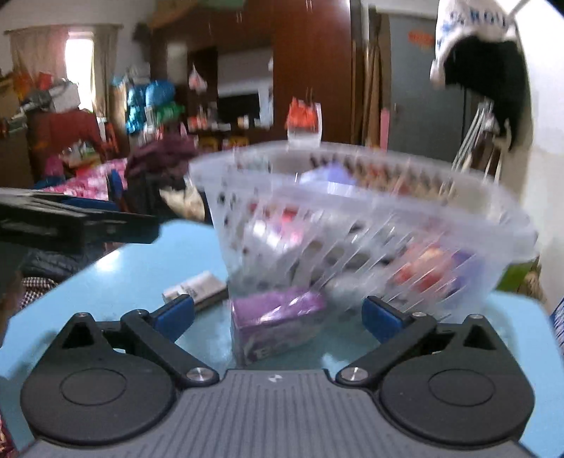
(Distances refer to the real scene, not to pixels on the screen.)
- measured distance the spot at pixel 160,61 to the spot at pixel 87,173: 2.13 meters
- the spot at pixel 87,173 vs the spot at pixel 154,78 farther: the spot at pixel 154,78
- further back: the spot at pixel 486,211 or the spot at pixel 160,61: the spot at pixel 160,61
- closer to camera (the spot at pixel 253,209 vs the spot at pixel 233,127): the spot at pixel 253,209
- the spot at pixel 207,48 camera depth: 2.39 meters
- d(the spot at pixel 154,78, the spot at pixel 253,209): 3.73 meters
- 3D dist the spot at pixel 207,48 to the spot at pixel 486,211: 3.22 meters
